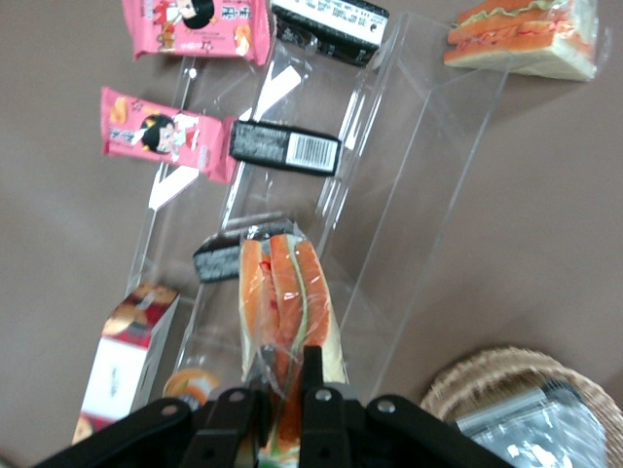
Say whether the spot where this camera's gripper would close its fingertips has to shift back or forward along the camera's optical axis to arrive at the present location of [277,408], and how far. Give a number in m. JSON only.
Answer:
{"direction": "back", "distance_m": 0.024}

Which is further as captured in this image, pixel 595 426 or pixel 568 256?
pixel 568 256

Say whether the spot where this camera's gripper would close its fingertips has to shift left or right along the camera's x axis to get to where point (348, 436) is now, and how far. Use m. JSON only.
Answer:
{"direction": "right", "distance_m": 0.017}

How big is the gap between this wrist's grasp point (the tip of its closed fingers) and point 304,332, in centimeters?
1.8

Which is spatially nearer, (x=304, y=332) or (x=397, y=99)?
(x=304, y=332)

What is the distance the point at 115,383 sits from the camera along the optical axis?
12.56 inches

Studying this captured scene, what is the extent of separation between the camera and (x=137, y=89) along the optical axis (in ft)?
1.230

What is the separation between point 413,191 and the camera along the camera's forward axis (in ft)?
1.324

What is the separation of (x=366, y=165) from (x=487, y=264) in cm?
18.0

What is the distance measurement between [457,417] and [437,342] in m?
0.082

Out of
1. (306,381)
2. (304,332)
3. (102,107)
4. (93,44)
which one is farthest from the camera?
(93,44)

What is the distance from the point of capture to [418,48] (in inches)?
14.69

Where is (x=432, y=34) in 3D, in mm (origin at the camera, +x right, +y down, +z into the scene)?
(116, -199, 370)

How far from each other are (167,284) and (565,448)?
1.515 feet

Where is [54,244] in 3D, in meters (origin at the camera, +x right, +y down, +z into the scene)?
(-0.285, 0.011, 0.406)

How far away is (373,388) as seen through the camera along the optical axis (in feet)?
1.475

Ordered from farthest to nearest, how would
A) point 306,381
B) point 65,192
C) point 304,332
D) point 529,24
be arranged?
point 65,192
point 529,24
point 304,332
point 306,381

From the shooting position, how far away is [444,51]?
374 millimetres

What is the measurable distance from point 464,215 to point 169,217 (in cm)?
32.1

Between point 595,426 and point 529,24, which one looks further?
point 595,426

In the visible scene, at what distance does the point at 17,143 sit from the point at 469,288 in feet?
1.679

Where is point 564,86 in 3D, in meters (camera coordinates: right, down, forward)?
(0.258, -0.154, 0.386)

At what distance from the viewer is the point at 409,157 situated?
396 millimetres

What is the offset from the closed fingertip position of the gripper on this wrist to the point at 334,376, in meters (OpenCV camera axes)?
(0.018, 0.007, 0.004)

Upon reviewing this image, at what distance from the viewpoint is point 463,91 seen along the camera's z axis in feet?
1.255

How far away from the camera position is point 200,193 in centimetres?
39.8

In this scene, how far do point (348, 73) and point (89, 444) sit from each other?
1.199 ft
